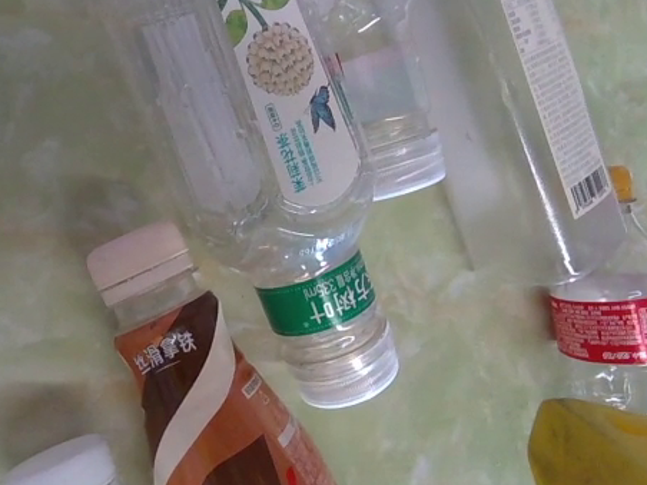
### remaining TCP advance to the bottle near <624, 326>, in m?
about 0.141 m

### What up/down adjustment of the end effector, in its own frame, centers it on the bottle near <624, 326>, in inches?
down: 4.1 in

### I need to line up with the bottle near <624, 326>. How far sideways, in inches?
right: 7.0 in

